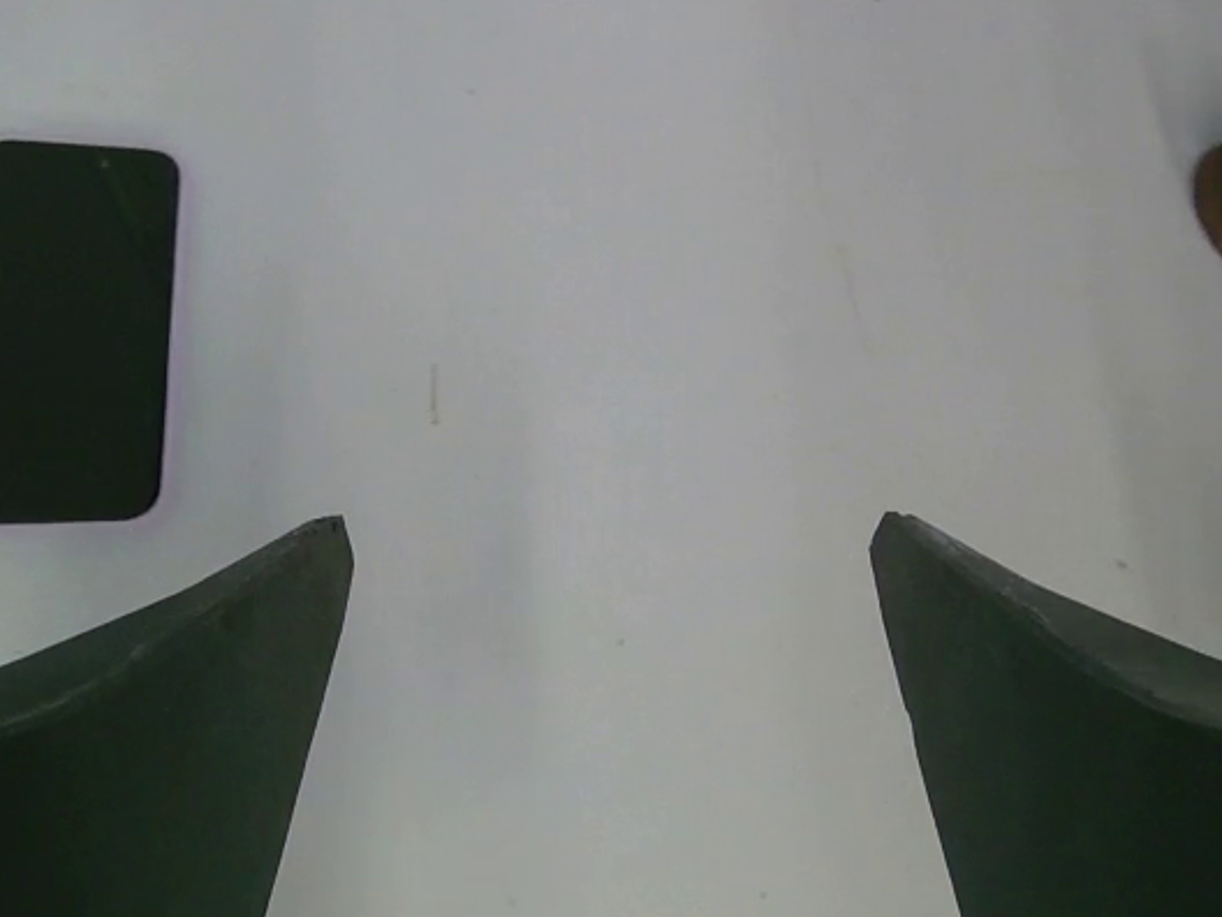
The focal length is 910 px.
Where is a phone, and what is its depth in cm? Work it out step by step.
Position in the image: (59, 369)
Opposite edges: (46, 523), (69, 144)
Size in the image = √((69 − 46)² + (523 − 144)²) = 380 px
Actual size ≈ 13.9 cm
Depth = focal length × actual size / size in the image = 910 × 13.9 / 380 = 33.3 cm
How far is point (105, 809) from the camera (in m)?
0.08
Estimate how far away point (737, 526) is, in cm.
38.2
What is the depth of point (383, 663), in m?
0.33
